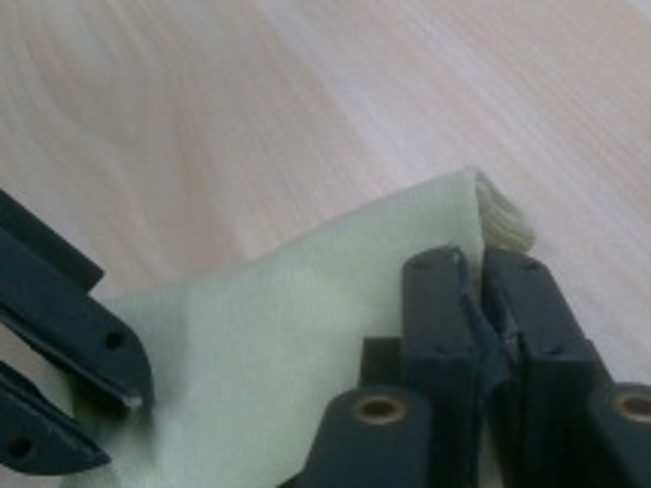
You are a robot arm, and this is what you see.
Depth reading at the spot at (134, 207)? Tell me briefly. Close to 16.4 cm.
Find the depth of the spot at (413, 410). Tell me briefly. Approximately 6.4 cm.
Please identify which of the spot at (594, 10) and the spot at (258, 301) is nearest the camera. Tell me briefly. The spot at (258, 301), it seems.
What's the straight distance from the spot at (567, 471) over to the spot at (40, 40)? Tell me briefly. Looks like 19.0 cm.
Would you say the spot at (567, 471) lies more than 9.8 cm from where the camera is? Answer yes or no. No.
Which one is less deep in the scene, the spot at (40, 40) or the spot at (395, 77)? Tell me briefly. The spot at (395, 77) is nearer.
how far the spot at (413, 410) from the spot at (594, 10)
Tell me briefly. About 14.4 cm apart.
